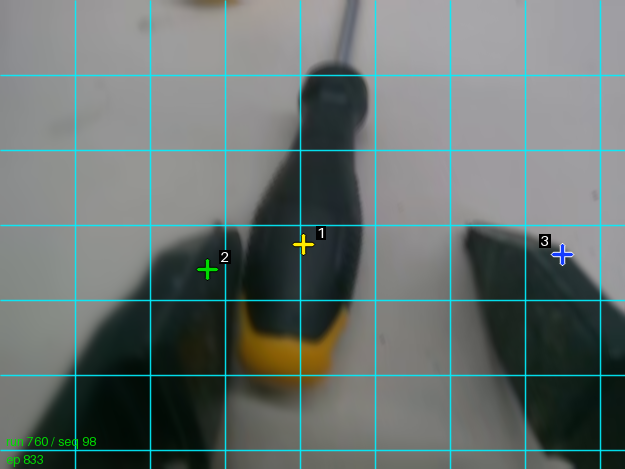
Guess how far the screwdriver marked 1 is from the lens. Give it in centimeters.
8.2 cm.
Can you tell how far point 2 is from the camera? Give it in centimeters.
7.1 cm.
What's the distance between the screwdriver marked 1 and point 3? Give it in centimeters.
4.8 cm.
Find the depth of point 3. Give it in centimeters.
6.8 cm.
